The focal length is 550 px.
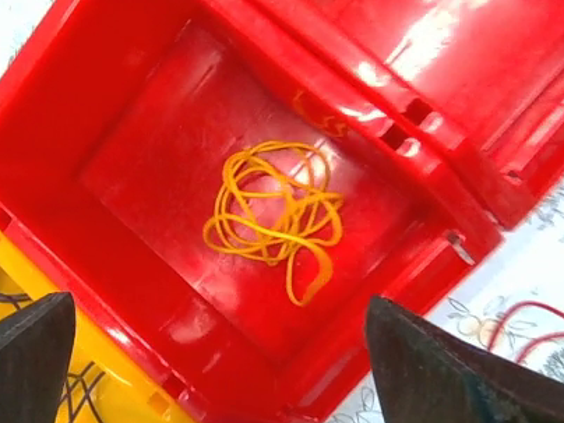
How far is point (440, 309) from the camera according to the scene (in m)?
0.252

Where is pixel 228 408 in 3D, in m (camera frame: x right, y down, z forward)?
(-0.019, 0.071, 0.193)

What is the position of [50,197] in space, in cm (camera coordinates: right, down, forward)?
(-10.0, -0.6, 23.0)

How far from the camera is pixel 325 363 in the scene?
217 millimetres

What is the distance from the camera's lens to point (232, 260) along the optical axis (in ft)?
0.858

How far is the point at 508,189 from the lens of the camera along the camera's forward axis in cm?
19.9

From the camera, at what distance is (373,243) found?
0.252 metres

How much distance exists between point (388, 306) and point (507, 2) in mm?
170

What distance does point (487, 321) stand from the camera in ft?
0.817

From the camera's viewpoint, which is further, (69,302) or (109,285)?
(109,285)

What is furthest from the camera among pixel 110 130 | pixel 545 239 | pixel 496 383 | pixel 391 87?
pixel 110 130

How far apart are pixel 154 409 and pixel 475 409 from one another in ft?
0.430

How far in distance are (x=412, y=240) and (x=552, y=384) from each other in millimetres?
140

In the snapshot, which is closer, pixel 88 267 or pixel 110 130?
pixel 88 267

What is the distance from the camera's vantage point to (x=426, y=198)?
196 mm

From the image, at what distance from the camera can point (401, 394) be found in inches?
4.77

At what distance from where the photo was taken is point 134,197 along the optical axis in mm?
267

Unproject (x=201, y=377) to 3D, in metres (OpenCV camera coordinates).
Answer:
(-0.029, 0.061, 0.196)

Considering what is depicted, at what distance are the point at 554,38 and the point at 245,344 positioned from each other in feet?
0.610

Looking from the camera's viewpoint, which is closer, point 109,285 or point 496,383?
point 496,383

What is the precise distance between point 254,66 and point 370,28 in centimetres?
6.9

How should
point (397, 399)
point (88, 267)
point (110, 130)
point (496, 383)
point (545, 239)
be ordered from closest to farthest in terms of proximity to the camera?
1. point (496, 383)
2. point (397, 399)
3. point (88, 267)
4. point (545, 239)
5. point (110, 130)

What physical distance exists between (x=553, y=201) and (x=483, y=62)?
66 millimetres
